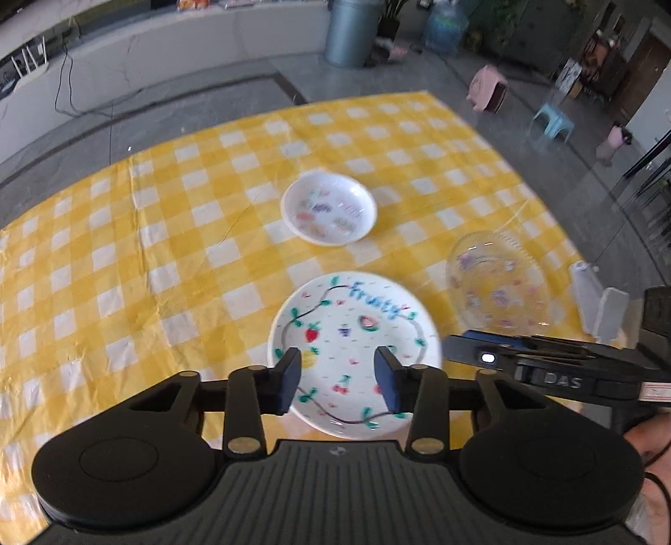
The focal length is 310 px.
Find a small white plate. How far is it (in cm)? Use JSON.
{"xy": [327, 208], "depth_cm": 32.7}
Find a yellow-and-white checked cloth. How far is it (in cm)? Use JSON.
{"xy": [162, 266], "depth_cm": 27.0}
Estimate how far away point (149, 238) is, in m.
0.28
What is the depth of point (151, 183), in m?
0.31
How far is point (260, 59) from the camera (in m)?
1.25
